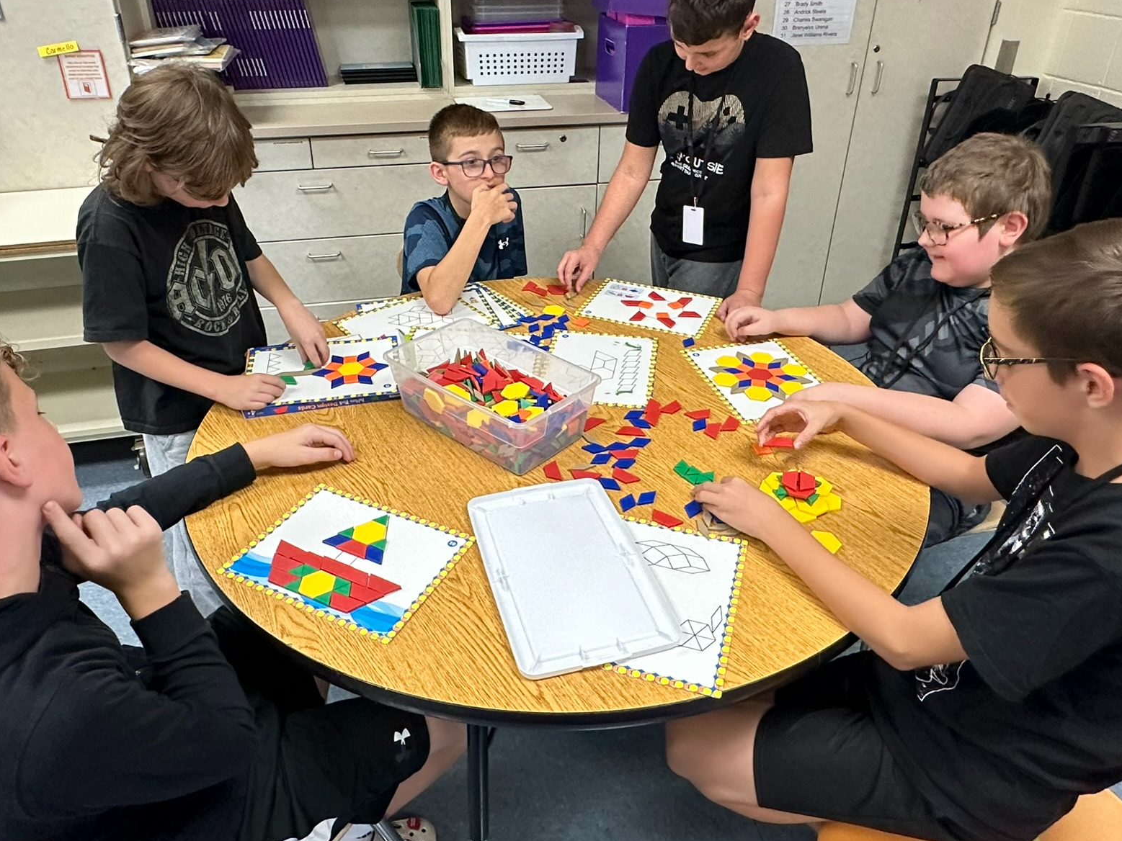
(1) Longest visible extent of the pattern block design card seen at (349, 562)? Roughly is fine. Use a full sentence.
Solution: A ruler laid along the pattern block design card seen at (349, 562) would read about 0.26 m.
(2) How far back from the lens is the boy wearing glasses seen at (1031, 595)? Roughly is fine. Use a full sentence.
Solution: The distance between the lens and the boy wearing glasses seen at (1031, 595) is 0.94 m.
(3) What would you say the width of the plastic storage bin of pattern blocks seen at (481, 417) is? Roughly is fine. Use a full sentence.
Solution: For the plastic storage bin of pattern blocks seen at (481, 417), the width is 0.17 m.
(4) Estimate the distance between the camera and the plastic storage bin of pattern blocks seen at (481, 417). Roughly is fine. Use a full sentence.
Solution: The estimated depth of the plastic storage bin of pattern blocks seen at (481, 417) from the camera is 1.29 m.
